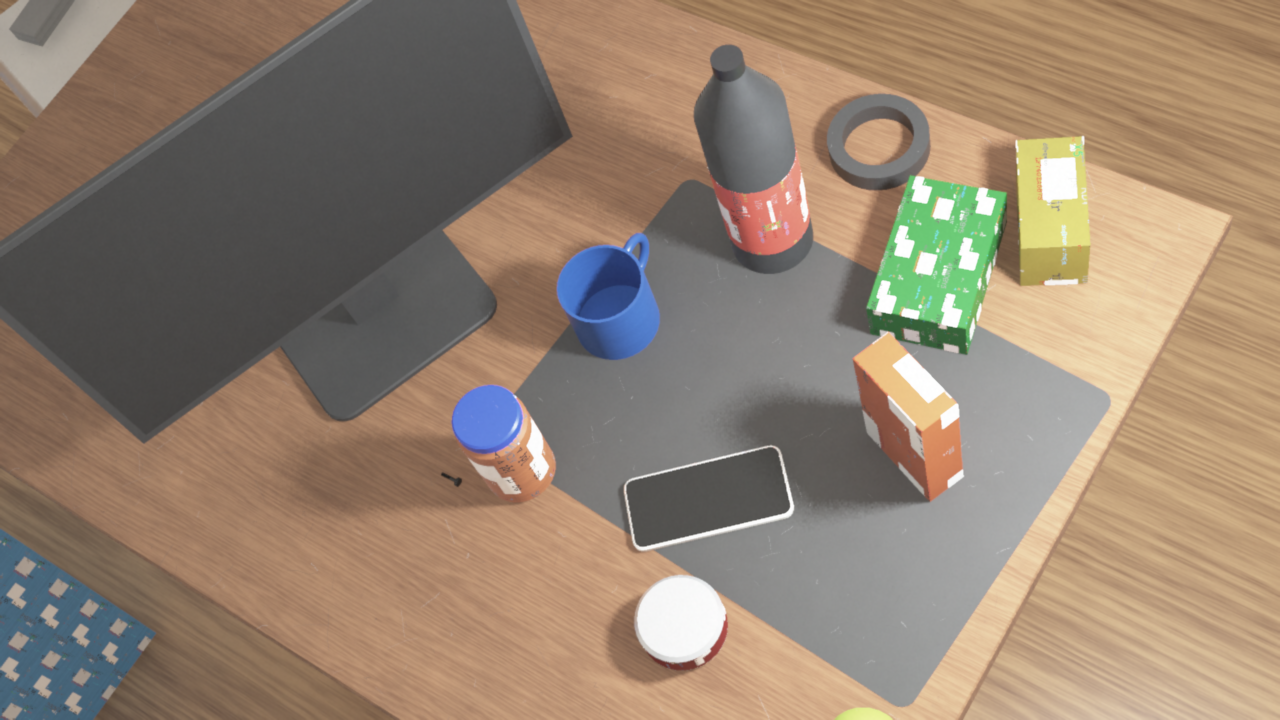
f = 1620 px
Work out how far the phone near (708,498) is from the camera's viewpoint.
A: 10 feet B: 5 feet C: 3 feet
B
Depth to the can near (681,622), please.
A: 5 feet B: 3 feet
A
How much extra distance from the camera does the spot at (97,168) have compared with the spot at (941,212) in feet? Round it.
1 foot
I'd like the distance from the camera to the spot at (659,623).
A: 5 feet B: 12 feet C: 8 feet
A
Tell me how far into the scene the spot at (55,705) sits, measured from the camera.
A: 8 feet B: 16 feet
A
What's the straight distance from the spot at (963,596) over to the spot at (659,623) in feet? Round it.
1 foot
